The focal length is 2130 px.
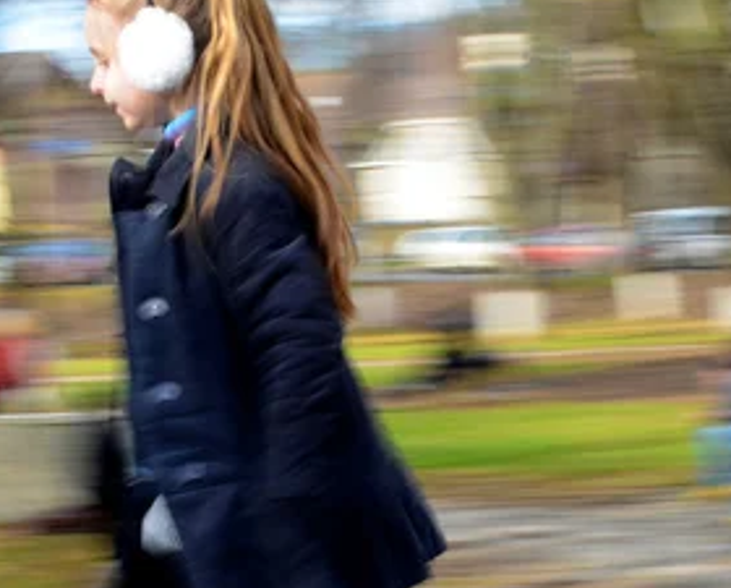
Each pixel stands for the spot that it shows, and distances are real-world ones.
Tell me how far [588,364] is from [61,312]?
1671 centimetres

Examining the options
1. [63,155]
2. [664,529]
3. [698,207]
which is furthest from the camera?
[698,207]

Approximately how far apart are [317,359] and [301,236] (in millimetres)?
225

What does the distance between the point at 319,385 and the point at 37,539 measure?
9111 mm

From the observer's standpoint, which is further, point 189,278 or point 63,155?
point 63,155

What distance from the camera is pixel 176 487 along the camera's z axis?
3.66 meters

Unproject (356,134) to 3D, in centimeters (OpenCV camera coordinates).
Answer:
(-5, -92, 1237)

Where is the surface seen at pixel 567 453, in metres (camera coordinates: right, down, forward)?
(1.63, 1.29, 17.35)

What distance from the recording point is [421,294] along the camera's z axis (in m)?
33.9

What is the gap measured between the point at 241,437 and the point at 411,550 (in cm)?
40

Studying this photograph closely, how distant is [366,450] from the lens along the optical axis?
376 cm

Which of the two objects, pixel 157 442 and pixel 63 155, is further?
pixel 63 155

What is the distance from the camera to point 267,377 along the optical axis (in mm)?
3616

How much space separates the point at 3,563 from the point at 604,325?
26864 mm

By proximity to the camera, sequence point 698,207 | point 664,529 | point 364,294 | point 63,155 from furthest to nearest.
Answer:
point 364,294 > point 698,207 > point 664,529 > point 63,155

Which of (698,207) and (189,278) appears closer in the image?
(189,278)

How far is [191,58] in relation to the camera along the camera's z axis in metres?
3.82

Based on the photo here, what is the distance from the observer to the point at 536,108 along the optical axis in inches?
672

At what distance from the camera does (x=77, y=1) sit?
26.7 feet

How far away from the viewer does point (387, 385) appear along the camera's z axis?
26.4m

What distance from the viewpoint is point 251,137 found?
12.4 feet

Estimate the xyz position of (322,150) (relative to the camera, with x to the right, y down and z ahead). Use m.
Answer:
(-0.08, -0.26, 3.90)

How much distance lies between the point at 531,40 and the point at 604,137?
117 inches
